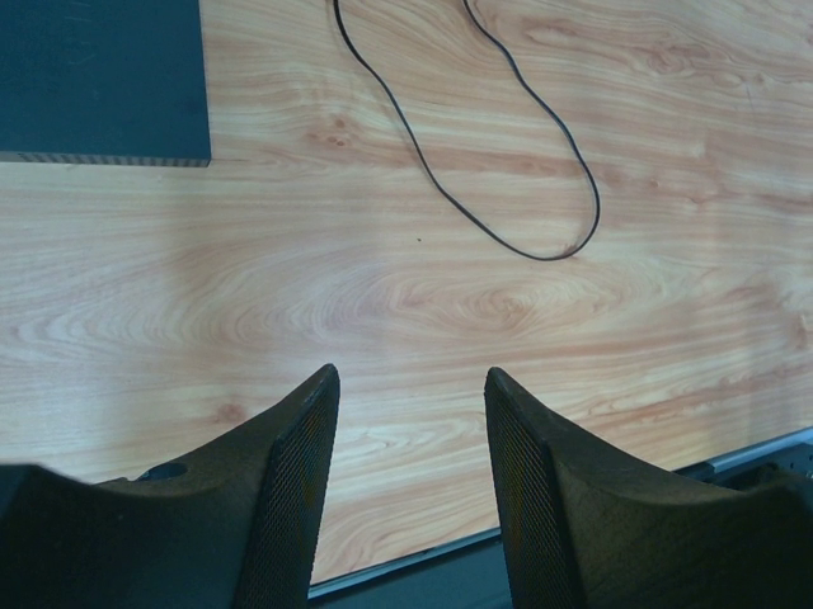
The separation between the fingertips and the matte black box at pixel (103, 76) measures 19.2 cm.
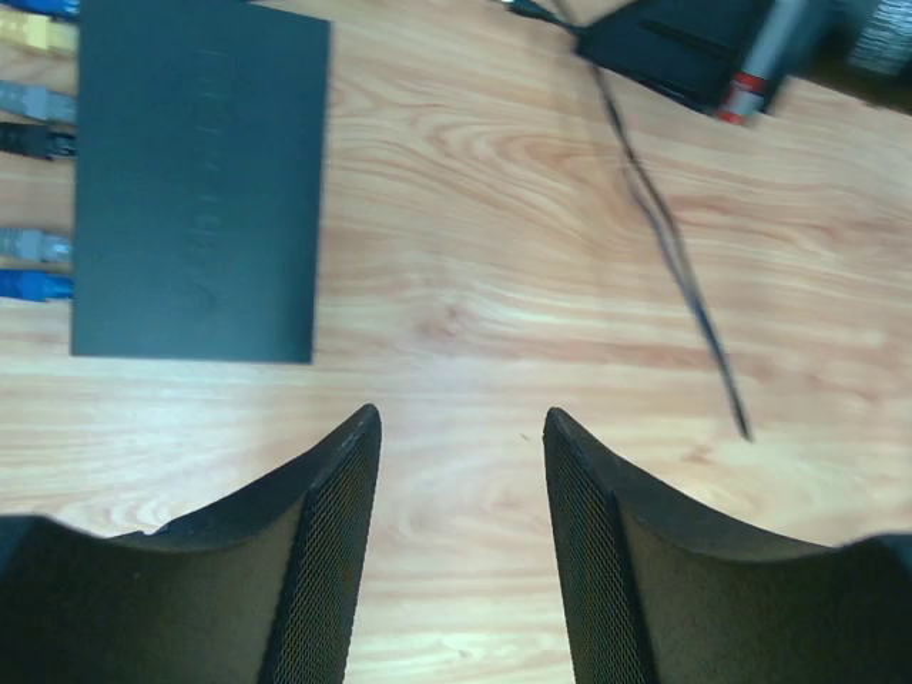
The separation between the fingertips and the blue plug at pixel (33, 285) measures 20.0 cm.
